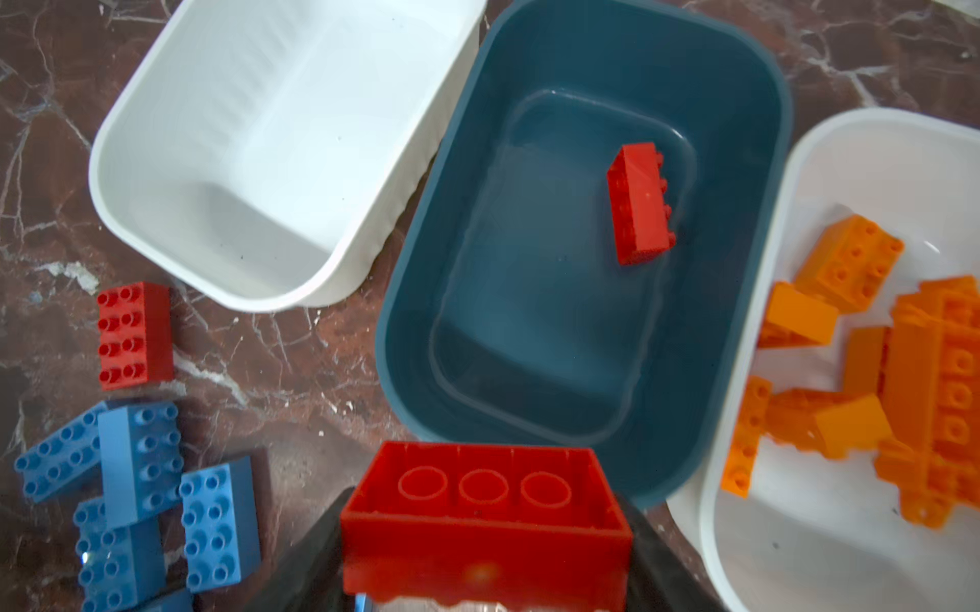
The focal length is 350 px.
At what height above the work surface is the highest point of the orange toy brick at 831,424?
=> ~1.9in.
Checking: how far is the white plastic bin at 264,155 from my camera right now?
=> ~10.2in.
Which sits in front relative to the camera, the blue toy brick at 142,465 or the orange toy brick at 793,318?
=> The orange toy brick.
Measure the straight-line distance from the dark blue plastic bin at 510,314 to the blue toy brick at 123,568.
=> ~10.8in.
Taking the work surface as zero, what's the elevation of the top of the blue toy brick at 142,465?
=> ~1.2in.
